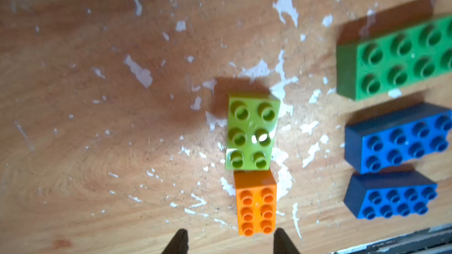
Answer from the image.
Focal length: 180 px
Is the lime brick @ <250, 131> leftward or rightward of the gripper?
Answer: Right
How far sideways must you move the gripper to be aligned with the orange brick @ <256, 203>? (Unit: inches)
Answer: 0.8 in right
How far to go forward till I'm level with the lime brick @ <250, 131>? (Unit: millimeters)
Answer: 39 mm
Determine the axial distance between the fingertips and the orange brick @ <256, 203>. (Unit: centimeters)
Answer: 3.9 cm
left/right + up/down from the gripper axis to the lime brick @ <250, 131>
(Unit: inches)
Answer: 0.5 in right, then 1.7 in up
